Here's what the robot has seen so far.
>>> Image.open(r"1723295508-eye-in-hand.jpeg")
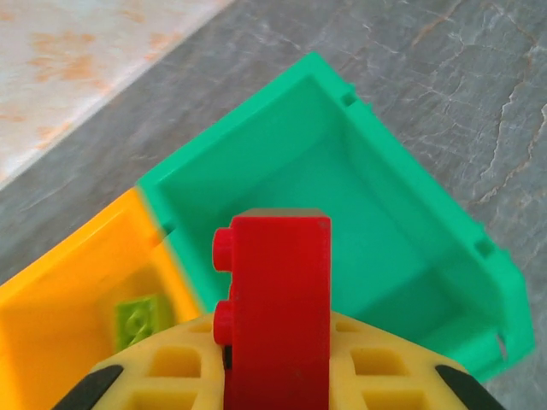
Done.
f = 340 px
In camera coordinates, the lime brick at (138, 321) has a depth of 22.6 centimetres.
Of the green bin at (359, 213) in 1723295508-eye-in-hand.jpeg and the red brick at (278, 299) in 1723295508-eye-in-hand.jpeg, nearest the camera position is the red brick.
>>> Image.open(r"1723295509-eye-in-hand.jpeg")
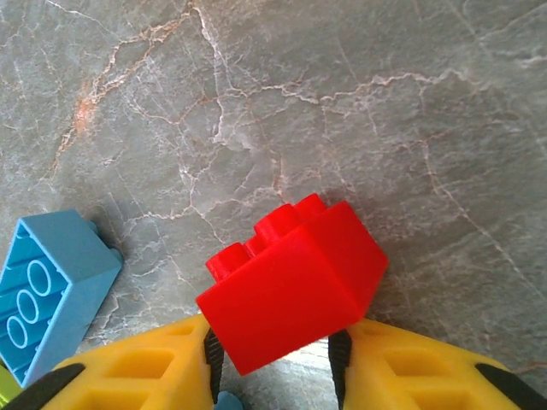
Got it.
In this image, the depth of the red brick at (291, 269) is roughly 6.4 centimetres.
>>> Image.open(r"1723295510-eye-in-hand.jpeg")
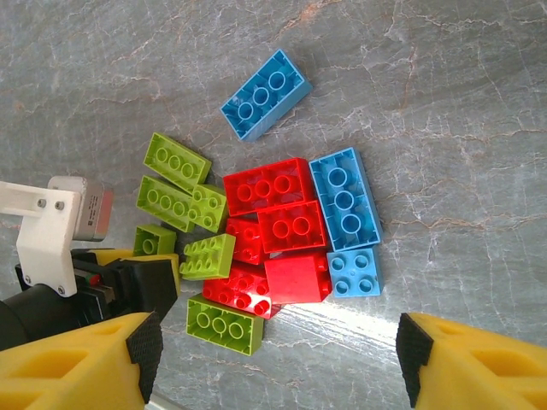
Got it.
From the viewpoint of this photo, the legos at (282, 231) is 24.5 centimetres away.
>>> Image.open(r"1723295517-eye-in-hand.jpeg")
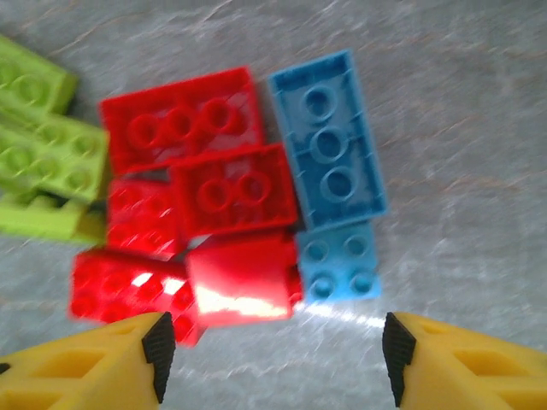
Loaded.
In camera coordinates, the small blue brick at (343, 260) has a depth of 13.8 centimetres.
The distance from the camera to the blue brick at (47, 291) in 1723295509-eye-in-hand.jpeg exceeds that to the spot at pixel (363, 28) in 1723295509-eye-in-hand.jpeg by 3.4 centimetres.
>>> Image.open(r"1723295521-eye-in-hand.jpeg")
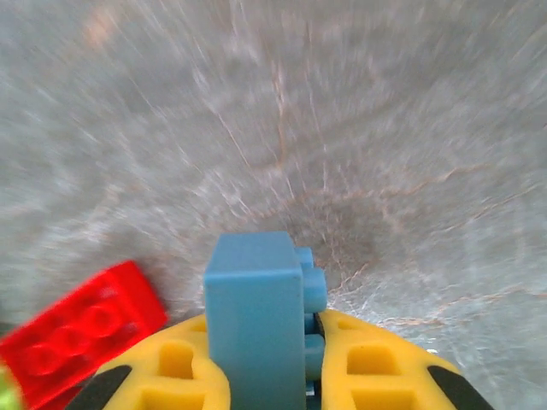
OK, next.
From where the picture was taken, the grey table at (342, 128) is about 13.6 centimetres away.
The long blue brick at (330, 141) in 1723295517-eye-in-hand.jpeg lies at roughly 13.1 centimetres from the camera.
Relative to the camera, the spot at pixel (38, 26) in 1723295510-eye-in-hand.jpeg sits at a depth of 38.3 centimetres.
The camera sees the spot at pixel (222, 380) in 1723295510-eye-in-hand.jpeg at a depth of 29.8 centimetres.
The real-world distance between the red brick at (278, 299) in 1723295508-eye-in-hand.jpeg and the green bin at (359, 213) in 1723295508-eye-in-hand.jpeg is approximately 17.2 centimetres.
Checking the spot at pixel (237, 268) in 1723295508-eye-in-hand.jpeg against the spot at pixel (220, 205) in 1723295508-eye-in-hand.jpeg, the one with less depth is the spot at pixel (237, 268) in 1723295508-eye-in-hand.jpeg.
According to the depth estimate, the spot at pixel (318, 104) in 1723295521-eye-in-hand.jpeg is 13.7 centimetres from the camera.
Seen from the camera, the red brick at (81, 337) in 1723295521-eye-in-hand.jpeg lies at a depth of 13.6 centimetres.
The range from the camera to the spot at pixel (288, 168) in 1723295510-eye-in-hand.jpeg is 24.3 centimetres.
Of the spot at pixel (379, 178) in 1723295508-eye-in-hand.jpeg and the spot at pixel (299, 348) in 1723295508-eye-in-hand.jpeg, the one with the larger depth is the spot at pixel (379, 178) in 1723295508-eye-in-hand.jpeg.
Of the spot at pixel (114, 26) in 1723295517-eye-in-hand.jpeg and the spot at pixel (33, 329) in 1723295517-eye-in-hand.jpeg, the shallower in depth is the spot at pixel (114, 26) in 1723295517-eye-in-hand.jpeg.
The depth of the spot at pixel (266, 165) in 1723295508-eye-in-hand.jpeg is 22.5 centimetres.
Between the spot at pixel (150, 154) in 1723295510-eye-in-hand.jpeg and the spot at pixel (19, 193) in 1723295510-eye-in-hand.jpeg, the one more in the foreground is the spot at pixel (19, 193) in 1723295510-eye-in-hand.jpeg.
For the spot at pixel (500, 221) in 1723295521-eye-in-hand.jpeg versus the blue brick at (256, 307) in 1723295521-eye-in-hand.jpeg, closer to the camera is the blue brick at (256, 307) in 1723295521-eye-in-hand.jpeg.
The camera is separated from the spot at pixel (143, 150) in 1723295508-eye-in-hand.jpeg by 28.4 centimetres.
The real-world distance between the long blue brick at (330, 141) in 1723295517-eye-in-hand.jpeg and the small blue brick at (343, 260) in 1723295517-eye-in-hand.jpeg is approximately 4.9 centimetres.
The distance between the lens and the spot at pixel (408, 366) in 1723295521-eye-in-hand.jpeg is 6.3 centimetres.
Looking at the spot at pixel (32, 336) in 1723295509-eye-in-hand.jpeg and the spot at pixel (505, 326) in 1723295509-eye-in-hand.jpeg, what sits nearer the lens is the spot at pixel (505, 326) in 1723295509-eye-in-hand.jpeg.
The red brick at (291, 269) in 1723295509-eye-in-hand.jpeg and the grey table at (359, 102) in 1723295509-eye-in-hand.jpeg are 4.4 centimetres apart.
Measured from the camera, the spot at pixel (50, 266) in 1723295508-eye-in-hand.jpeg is 18.7 centimetres away.
